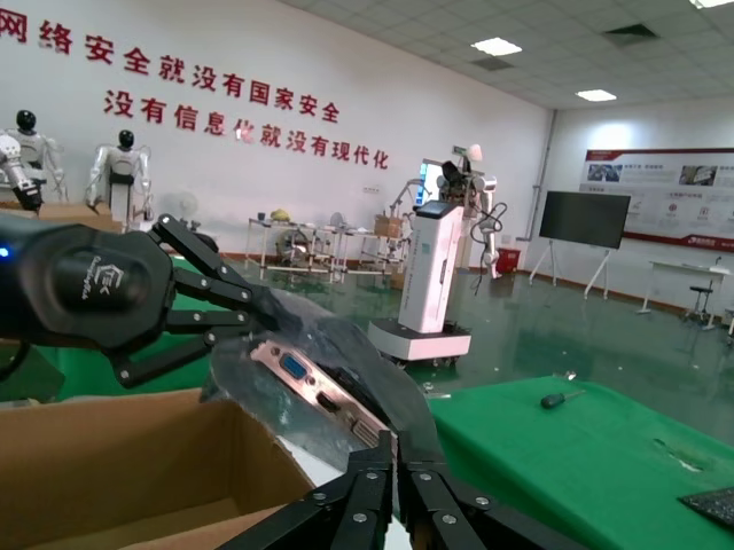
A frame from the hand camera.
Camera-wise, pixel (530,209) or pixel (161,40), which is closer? Pixel (161,40)
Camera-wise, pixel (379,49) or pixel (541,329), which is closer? Pixel (541,329)
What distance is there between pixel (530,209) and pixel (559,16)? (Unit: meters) Approx. 3.66 m
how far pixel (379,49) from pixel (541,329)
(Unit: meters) Approx. 4.25 m
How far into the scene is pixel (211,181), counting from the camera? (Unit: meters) Approx. 5.36 m
